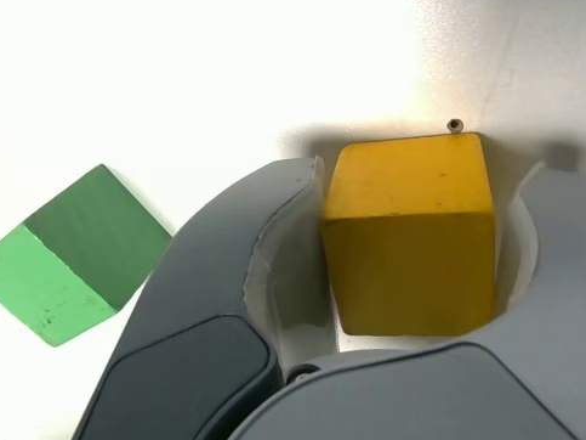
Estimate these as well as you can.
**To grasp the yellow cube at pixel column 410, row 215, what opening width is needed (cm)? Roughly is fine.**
A gripper closing on the yellow cube at pixel column 410, row 215 needs an opening of about 4 centimetres.

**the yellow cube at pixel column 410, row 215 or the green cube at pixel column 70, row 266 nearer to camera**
Out of the yellow cube at pixel column 410, row 215 and the green cube at pixel column 70, row 266, closest to the camera is the yellow cube.

